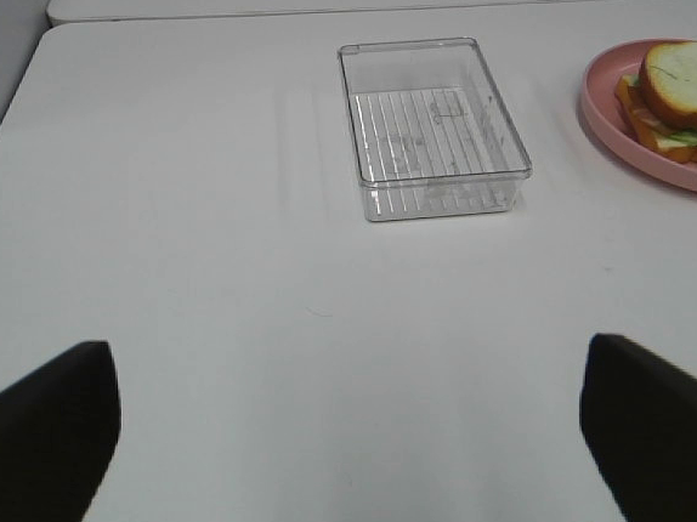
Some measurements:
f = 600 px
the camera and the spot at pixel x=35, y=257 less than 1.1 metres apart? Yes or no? Yes.
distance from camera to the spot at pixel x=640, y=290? 43.9 centimetres.
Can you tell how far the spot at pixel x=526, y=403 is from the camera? 38.5 centimetres.
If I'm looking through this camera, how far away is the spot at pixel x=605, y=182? 50.9 centimetres.
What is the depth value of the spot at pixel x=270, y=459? 36.3 centimetres.
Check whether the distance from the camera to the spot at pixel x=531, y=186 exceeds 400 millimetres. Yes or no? Yes.
